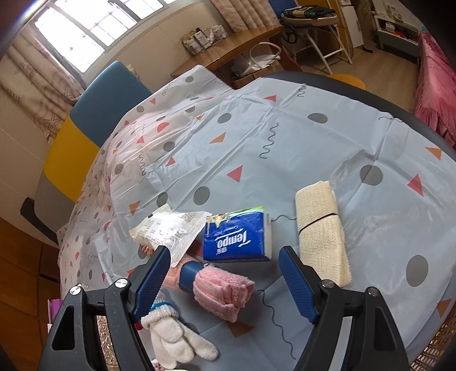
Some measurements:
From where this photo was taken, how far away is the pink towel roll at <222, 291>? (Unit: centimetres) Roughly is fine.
Roughly 14cm.
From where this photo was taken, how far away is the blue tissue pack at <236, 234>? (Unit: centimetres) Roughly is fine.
Roughly 17cm.
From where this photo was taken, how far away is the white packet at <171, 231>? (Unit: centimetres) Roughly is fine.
Roughly 20cm.
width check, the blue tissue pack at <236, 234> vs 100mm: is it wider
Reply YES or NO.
NO.
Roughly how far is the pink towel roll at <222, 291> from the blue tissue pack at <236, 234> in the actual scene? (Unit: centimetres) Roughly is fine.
About 6cm, straight-line.
